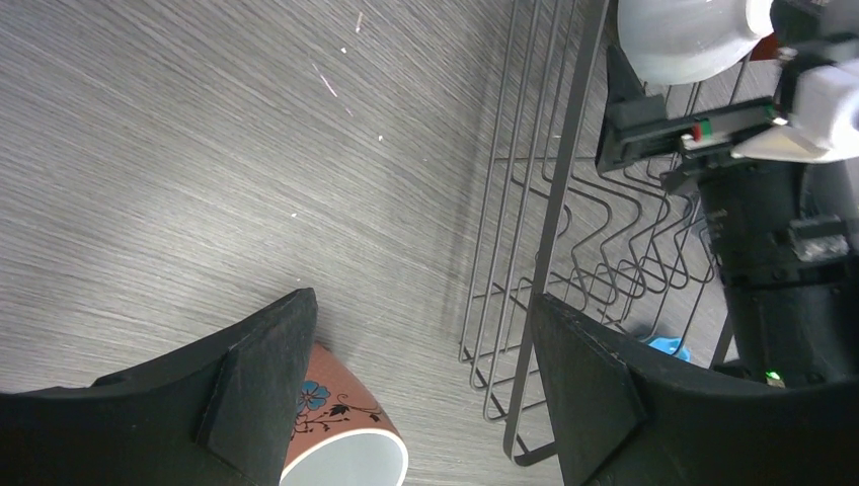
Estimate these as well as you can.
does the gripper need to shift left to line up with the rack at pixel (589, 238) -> No.
